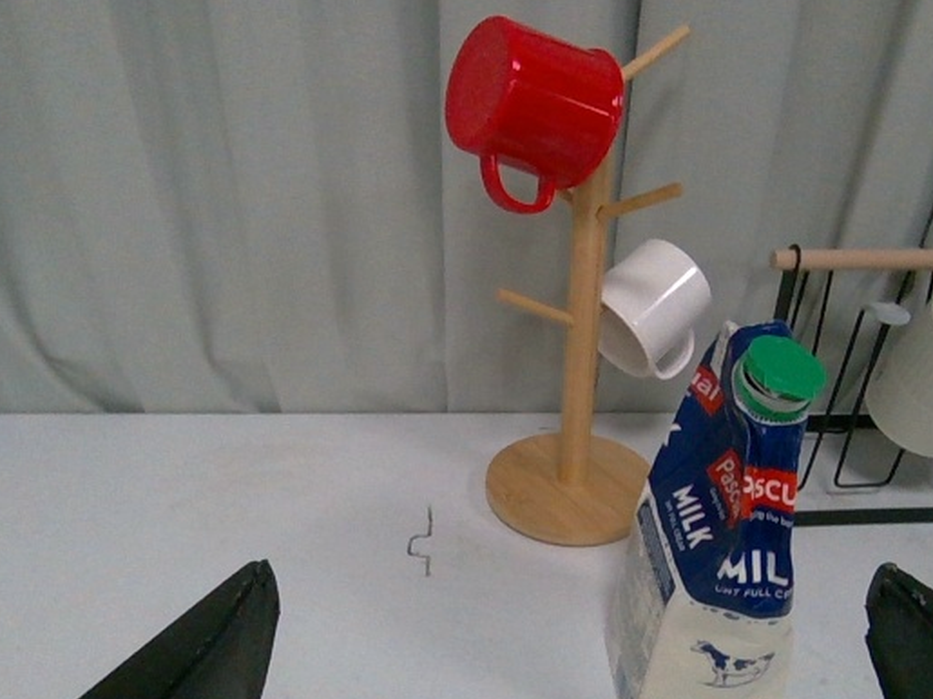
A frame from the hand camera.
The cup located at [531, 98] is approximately 3.6 inches in width.
